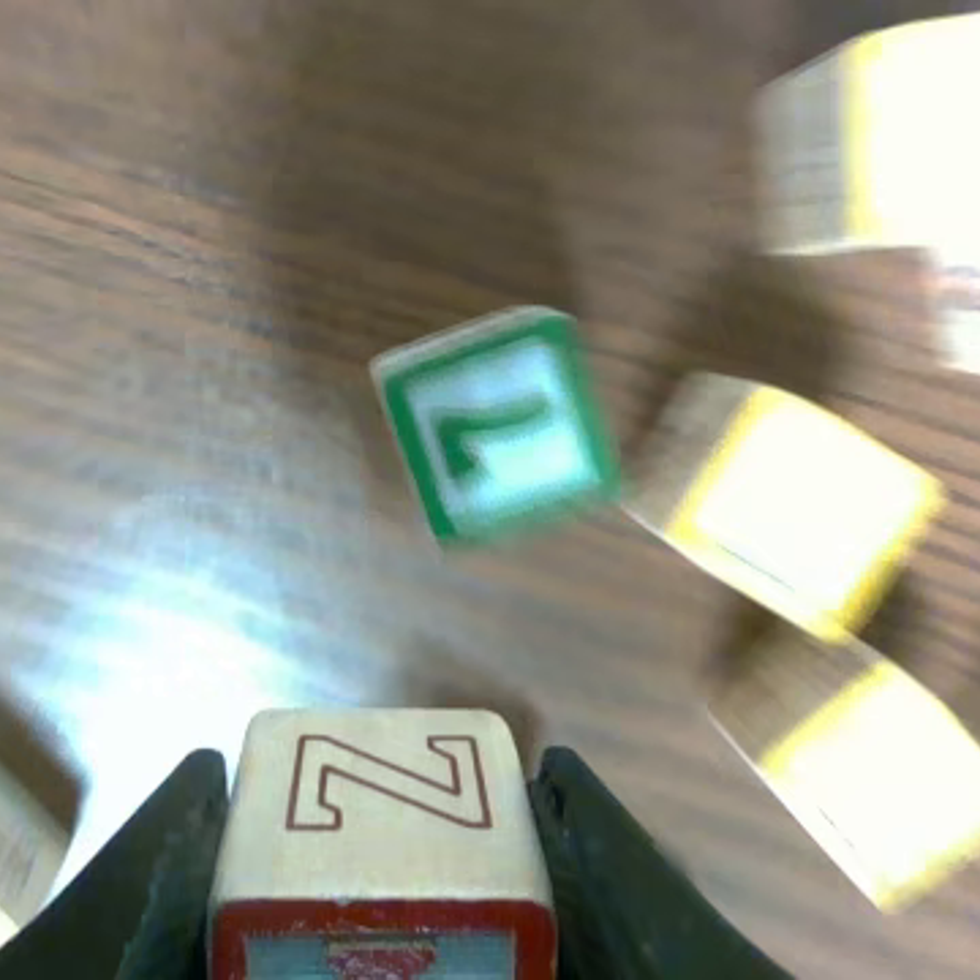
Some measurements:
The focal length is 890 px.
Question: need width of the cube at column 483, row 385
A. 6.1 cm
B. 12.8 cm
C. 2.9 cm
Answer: C. 2.9 cm

